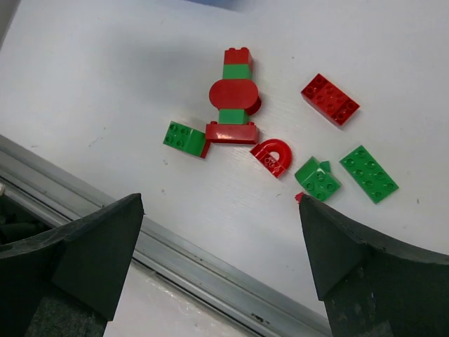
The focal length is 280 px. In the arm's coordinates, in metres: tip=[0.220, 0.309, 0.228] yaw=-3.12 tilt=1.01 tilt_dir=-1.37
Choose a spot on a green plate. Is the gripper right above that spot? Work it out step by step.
Green plate: at (369, 173)
Going straight down, the gripper lands at: (273, 200)
Gap right in the picture ≈ 0.112 m
Gap up in the picture ≈ 0.030 m
Picture right, in the arm's axes = (cos(yaw), sin(yaw)) = (cos(-3.12), sin(-3.12)) = (-1.000, -0.022)
Picture up, in the arm's axes = (-sin(yaw), cos(yaw)) = (0.022, -1.000)
Move = gap right × picture right + gap up × picture up = 0.112 × (-1.000, -0.022) + 0.030 × (0.022, -1.000) = (-0.111, -0.032) m
Goal = tip + move = (0.220, 0.309) + (-0.111, -0.032) = (0.109, 0.277) m
Length of the move = √((-0.111)² + (-0.032)²) = 0.116 m
Lined up (within 0.02 m)? 0.116 ≥ 0.02, so no
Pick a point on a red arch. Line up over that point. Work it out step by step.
Red arch: at (273, 155)
Going straight down, the gripper lands at: (273, 200)
Gap right in the picture ≈ 0.001 m
Gap up in the picture ≈ 0.056 m
Picture right, in the arm's axes = (cos(yaw), sin(yaw)) = (cos(-3.12), sin(-3.12)) = (-1.000, -0.022)
Picture up, in the arm's axes = (-sin(yaw), cos(yaw)) = (0.022, -1.000)
Move = gap right × picture right + gap up × picture up = 0.001 × (-1.000, -0.022) + 0.056 × (0.022, -1.000) = (0.000, -0.056) m
Goal = tip + move = (0.220, 0.309) + (0.000, -0.056) = (0.220, 0.253) m
Length of the move = √(0.000² + (-0.056)²) = 0.056 m
Already lined up (within 0.02 m)? 0.056 ≥ 0.02, so no
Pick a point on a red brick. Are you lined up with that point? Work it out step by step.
Red brick: at (330, 99)
Going straight down, the gripper lands at: (273, 200)
Gap right in the picture ≈ 0.073 m
Gap up in the picture ≈ 0.117 m
Picture right, in the arm's axes = (cos(yaw), sin(yaw)) = (cos(-3.12), sin(-3.12)) = (-1.000, -0.022)
Picture up, in the arm's axes = (-sin(yaw), cos(yaw)) = (0.022, -1.000)
Move = gap right × picture right + gap up × picture up = 0.073 × (-1.000, -0.022) + 0.117 × (0.022, -1.000) = (-0.070, -0.119) m
Goal = tip + move = (0.220, 0.309) + (-0.070, -0.119) = (0.150, 0.190) m
Length of the move = √((-0.070)² + (-0.119)²) = 0.138 m
Lined up (within 0.02 m)? 0.138 ≥ 0.02, so no
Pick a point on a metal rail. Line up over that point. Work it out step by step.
Metal rail: at (210, 260)
Going straight down, the gripper lands at: (273, 200)
Gap right in the picture ≈ -0.087 m
Gap up in the picture ≈ -0.081 m
Picture right, in the arm's axes = (cos(yaw), sin(yaw)) = (cos(-3.12), sin(-3.12)) = (-1.000, -0.022)
Picture up, in the arm's axes = (-sin(yaw), cos(yaw)) = (0.022, -1.000)
Move = gap right × picture right + gap up × picture up = -0.087 × (-1.000, -0.022) + (-0.081) × (0.022, -1.000) = (0.085, 0.083) m
Goal = tip + move = (0.220, 0.309) + (0.085, 0.083) = (0.305, 0.392) m
Length of the move = √(0.085² + 0.083²) = 0.119 m
Already lined up (within 0.02 m)? 0.119 ≥ 0.02, so no
